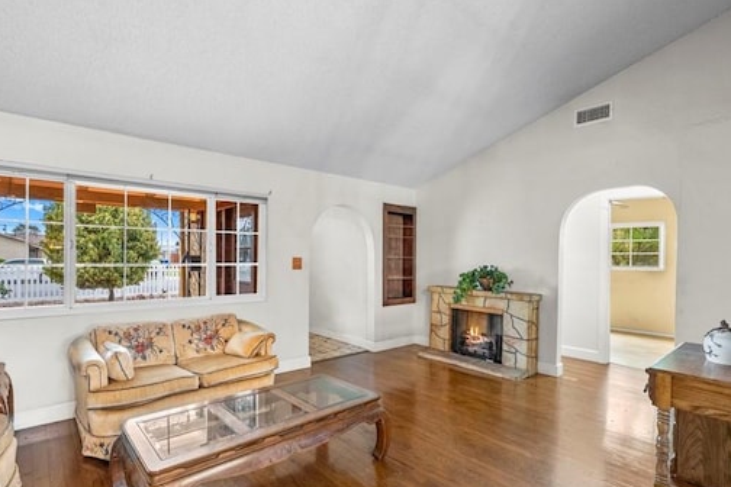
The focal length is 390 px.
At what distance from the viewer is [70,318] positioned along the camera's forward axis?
10.1 ft

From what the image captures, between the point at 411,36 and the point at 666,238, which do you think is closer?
the point at 411,36

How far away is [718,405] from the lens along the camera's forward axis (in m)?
1.95

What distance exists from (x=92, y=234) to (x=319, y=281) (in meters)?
3.93

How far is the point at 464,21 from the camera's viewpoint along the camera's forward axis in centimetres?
317

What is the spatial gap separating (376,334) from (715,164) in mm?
3998

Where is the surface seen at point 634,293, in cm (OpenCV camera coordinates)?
(462, 89, 730)

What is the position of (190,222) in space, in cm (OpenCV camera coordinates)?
(-187, -22, 400)

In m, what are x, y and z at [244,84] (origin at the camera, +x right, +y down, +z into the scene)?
(-1.01, -1.31, 3.20)

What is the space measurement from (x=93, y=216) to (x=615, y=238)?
8061 millimetres

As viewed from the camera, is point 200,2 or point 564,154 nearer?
point 200,2

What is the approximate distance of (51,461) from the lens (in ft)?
7.80

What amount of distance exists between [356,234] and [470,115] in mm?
2388

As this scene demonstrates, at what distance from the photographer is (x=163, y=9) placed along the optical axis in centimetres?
238

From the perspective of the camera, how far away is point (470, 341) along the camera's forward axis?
5322 millimetres

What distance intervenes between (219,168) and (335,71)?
1.62 m

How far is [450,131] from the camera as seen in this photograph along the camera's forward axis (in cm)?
482

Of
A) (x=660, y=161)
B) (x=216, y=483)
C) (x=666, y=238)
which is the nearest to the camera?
(x=216, y=483)

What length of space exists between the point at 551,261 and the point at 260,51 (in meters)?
3.93

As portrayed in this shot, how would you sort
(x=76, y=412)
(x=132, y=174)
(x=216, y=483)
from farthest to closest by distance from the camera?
1. (x=132, y=174)
2. (x=76, y=412)
3. (x=216, y=483)

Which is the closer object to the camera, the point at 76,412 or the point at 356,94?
the point at 76,412

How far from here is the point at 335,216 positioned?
20.4 ft

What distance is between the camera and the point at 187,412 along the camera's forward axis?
2247 millimetres
